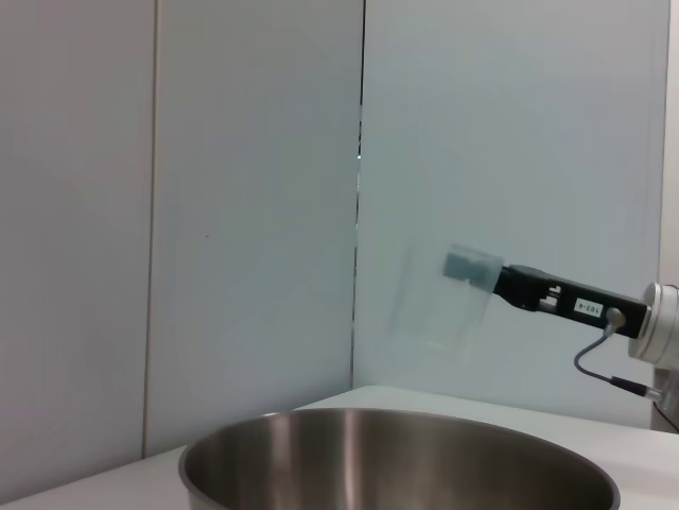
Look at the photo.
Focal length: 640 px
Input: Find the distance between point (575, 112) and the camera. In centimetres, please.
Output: 77.7 centimetres
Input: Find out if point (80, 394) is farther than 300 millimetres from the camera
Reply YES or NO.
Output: YES
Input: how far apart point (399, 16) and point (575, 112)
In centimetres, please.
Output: 28.0 centimetres
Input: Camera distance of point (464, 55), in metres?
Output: 0.848 metres
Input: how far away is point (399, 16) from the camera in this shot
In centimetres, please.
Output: 89.6 centimetres
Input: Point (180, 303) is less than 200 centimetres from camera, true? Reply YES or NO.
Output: YES
